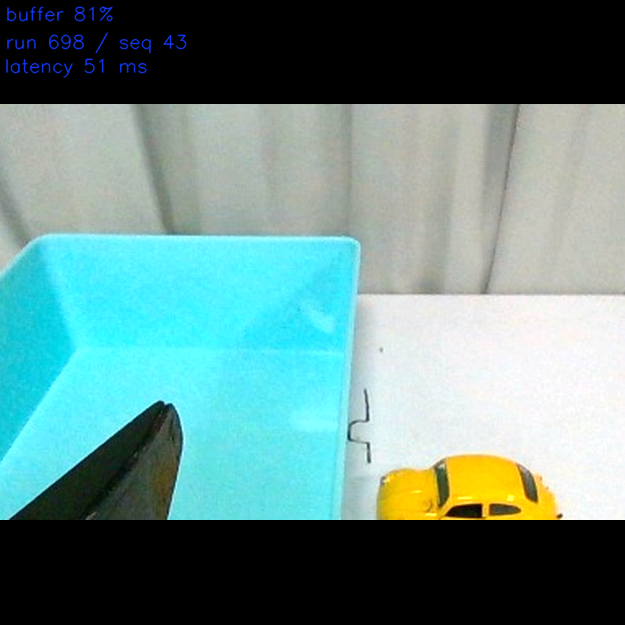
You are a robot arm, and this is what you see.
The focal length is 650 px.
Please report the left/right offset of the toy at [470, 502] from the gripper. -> Right 0.045 metres
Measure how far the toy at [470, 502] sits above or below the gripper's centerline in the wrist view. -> Down 0.219 metres
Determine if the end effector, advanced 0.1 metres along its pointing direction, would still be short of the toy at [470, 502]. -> Yes
